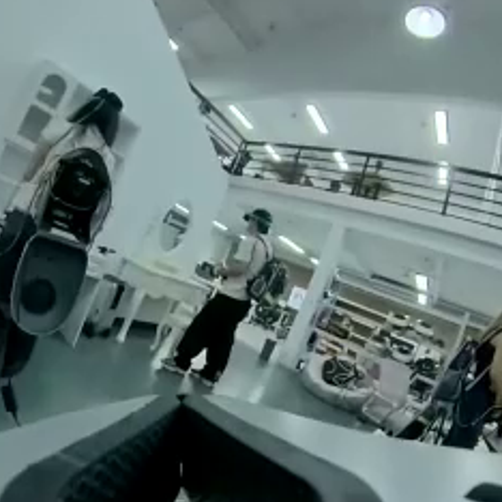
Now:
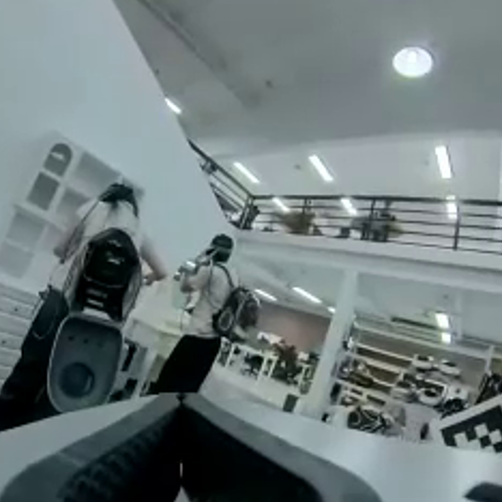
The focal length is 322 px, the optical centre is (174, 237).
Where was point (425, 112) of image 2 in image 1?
[429, 76]
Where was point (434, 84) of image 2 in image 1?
[441, 49]
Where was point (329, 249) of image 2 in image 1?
[318, 202]
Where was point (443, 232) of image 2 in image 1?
[432, 196]
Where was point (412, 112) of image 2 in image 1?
[415, 75]
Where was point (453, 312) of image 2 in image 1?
[433, 275]
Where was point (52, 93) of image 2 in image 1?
[46, 20]
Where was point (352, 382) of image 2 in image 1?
[329, 333]
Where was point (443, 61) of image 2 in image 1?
[453, 26]
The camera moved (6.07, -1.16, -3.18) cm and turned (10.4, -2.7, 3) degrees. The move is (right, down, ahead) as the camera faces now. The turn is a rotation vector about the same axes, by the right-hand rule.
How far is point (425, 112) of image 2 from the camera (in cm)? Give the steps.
In image 1: (429, 76)
Lens distortion: too large to triangulate
Depth by eye ≈ 457.4 cm
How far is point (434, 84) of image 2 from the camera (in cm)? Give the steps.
In image 1: (441, 49)
Lens distortion: too large to triangulate
Depth by eye ≈ 407.1 cm
